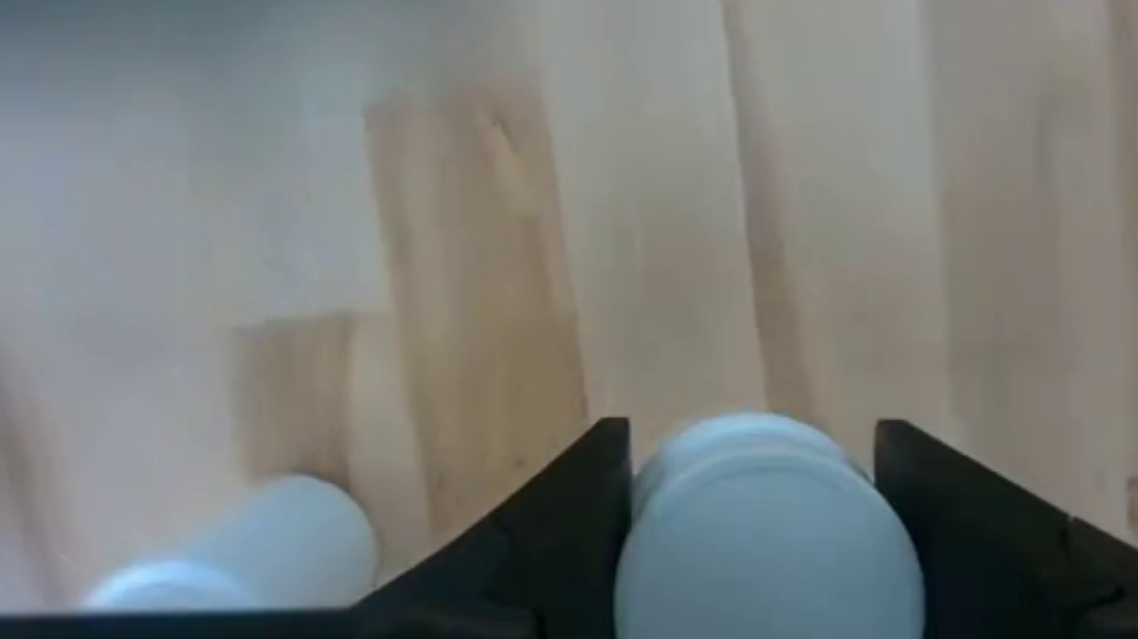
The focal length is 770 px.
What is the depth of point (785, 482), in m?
0.084
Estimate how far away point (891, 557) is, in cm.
8.4
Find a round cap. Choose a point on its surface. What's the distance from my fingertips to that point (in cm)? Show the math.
Where the fingertips would meet: at (756, 454), depth ≈ 11.0 cm
Round cap: at (769, 585), depth ≈ 8.4 cm
Forward = object depth − fingertip depth = 8.4 − 11.0 = -2.6 cm
Right of the fingertips ≈ -0.1 cm
Down from the fingertips ≈ 1.0 cm
Total distance = √(forward² + right² + down²) = √((-2.6)² + (-0.1)² + 1.0²) = 2.8 cm
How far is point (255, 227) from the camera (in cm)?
18.2
